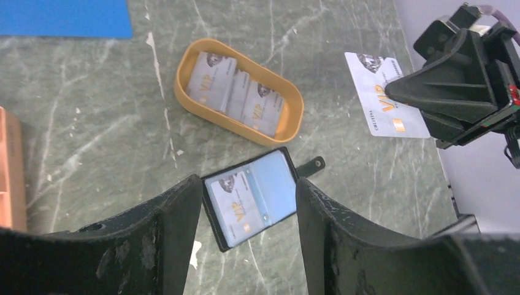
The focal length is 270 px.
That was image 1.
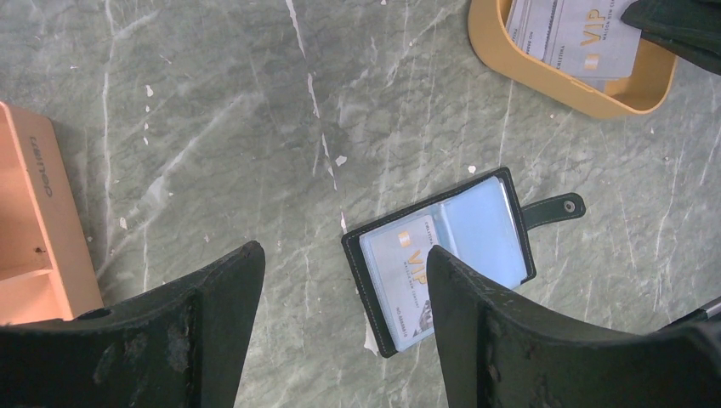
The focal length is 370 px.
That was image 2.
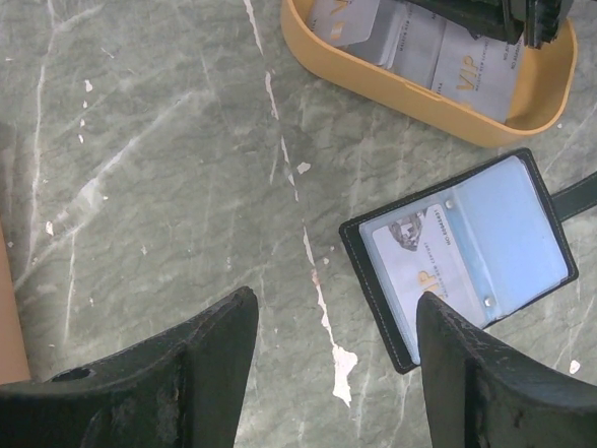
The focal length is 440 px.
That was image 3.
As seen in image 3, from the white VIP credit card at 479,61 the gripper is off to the left.
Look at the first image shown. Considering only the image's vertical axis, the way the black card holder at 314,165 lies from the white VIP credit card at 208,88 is down.
